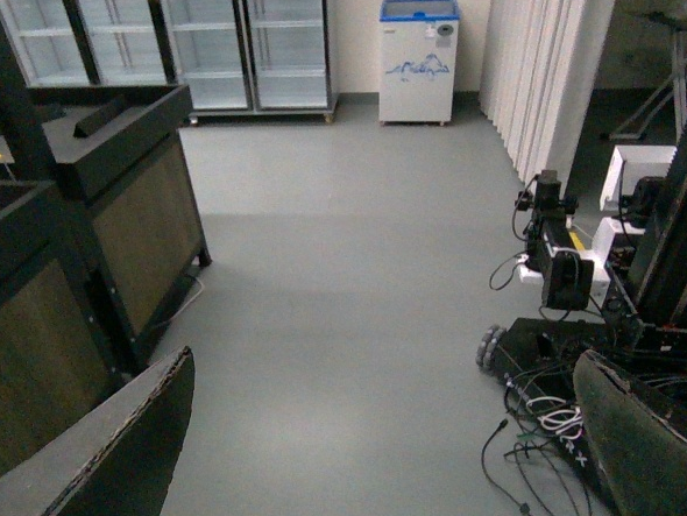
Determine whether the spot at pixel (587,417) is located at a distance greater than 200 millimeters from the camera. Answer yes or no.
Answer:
no
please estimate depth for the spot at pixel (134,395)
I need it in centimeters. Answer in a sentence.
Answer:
The distance between the lens and the spot at pixel (134,395) is 8.1 centimeters.
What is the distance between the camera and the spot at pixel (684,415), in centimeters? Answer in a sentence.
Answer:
From the viewpoint of this photo, the spot at pixel (684,415) is 7.7 centimeters away.
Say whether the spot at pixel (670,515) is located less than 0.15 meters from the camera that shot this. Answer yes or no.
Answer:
yes
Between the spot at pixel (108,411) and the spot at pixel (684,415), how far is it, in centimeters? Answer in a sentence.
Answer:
The estimated distance from the spot at pixel (108,411) to the spot at pixel (684,415) is 9.7 centimeters.
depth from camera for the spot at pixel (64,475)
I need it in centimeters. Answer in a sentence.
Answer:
From where the picture was taken, the spot at pixel (64,475) is about 6.4 centimeters away.
